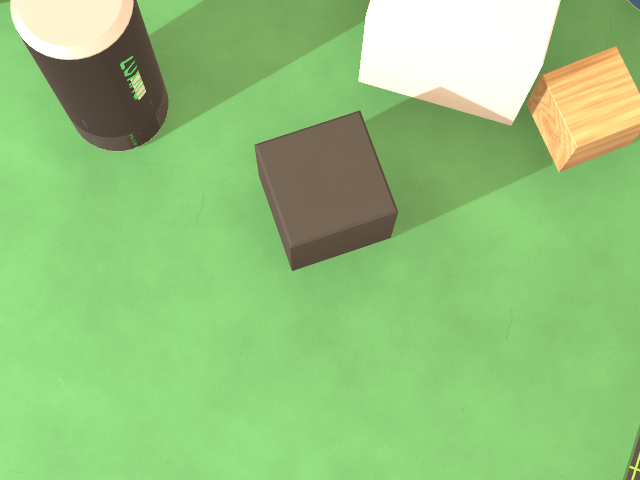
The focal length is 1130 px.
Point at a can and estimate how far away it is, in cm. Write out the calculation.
Pixel: (97, 67)
Edge pixels: (48, 82), (151, 48)
Span in the image = √((151 - 48)² + (82 - 48)²) = 108 px
Real span ≈ 5.1 cm
Distance = focal length × real span / span in the image = 1130 × 5.1 / 108 = 53.4 cm
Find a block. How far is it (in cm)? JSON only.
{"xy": [586, 108], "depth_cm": 57.1}
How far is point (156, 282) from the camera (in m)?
0.591
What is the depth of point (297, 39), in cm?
62.4
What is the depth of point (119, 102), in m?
0.539
